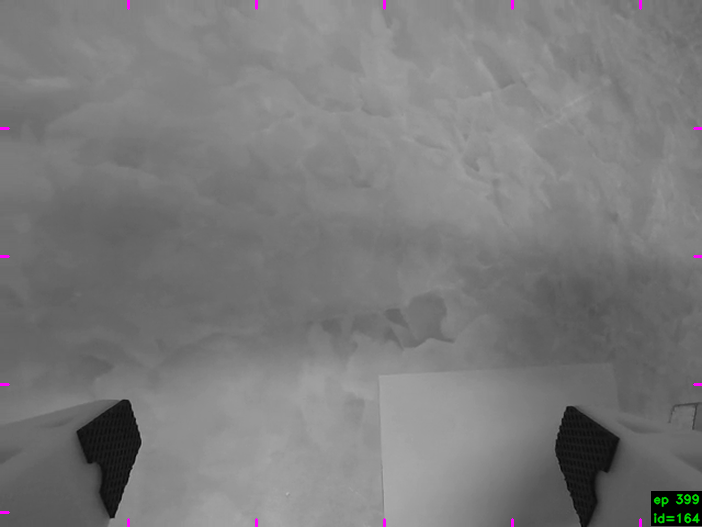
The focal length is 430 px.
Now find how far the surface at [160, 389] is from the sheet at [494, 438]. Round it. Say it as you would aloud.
Seventeen centimetres.
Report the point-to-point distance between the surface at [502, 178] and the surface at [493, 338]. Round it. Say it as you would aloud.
Eleven centimetres.
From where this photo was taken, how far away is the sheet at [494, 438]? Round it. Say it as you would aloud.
Twenty-three centimetres.
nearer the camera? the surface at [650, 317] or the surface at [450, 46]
The surface at [450, 46].
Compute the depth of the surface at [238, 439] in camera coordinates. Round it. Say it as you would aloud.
Seventeen centimetres.
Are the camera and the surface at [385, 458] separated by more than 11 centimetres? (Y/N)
Y.
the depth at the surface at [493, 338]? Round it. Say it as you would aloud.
Twenty-five centimetres.
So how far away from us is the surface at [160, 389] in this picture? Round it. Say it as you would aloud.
Sixteen centimetres.
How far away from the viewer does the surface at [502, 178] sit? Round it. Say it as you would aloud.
Twenty-eight centimetres.
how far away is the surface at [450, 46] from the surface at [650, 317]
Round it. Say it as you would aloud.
Twenty-six centimetres.
